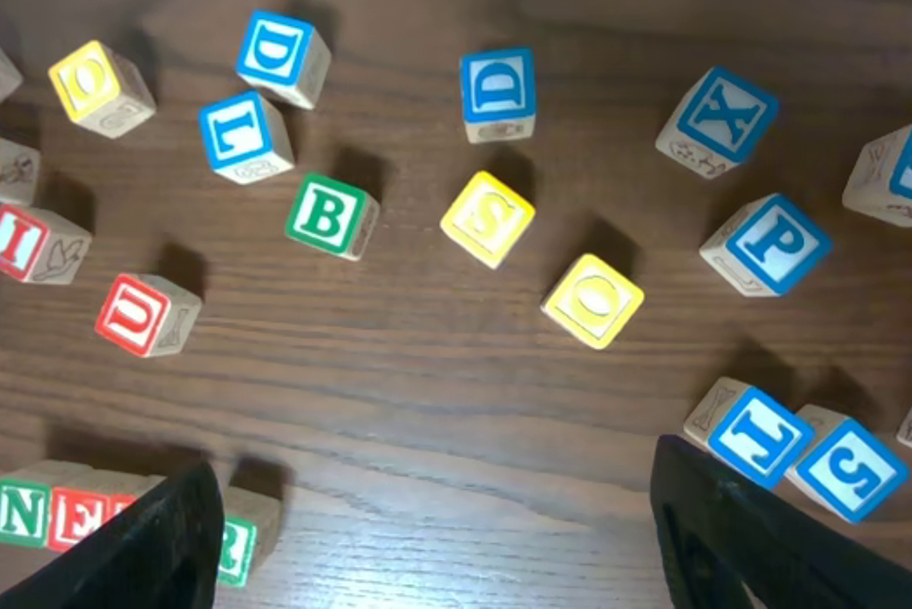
One person says the yellow cube at pixel column 485, row 222 is left of the red-lettered wooden cube at pixel column 35, row 245 in the camera view; another says right. Which word did the mistaken person use: left or right?
left
If the image is turned a quarter turn counterclockwise, does the red-lettered wooden cube at pixel column 35, row 245 end up lower or higher than the yellow cube at pixel column 485, row 222?
lower
